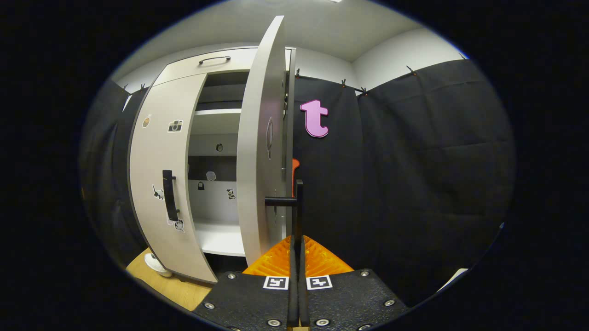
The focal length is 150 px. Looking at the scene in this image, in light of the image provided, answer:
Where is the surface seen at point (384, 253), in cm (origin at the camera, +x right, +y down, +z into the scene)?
(63.8, 69.0, 75.0)

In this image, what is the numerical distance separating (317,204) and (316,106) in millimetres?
787

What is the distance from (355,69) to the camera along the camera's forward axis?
1.89 metres

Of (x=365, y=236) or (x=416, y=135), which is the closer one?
(x=416, y=135)

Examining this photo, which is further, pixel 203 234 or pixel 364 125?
pixel 364 125

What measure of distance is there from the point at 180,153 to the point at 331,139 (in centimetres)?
92.2

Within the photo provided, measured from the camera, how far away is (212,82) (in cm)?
37.8

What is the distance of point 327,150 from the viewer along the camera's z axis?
995 mm

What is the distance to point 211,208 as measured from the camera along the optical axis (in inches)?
22.86

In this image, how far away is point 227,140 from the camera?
0.59 meters

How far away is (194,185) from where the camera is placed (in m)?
0.56

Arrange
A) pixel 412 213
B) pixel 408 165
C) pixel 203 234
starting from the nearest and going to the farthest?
pixel 203 234 < pixel 412 213 < pixel 408 165

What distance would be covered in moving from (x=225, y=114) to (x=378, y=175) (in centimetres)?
103.5

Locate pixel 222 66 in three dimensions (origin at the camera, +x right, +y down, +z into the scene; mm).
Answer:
(-235, -374, 320)

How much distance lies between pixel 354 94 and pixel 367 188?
959 mm

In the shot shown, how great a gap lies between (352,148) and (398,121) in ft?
1.42

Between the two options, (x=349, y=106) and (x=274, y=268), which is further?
(x=349, y=106)

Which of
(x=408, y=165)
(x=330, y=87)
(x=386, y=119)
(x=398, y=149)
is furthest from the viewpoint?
(x=330, y=87)

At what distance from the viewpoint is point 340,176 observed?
1010mm

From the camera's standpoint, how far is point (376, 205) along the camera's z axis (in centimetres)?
93.4

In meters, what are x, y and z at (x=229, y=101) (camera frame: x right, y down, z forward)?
(-0.313, -0.368, 0.586)

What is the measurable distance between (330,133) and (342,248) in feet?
3.35

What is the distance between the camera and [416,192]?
0.64m
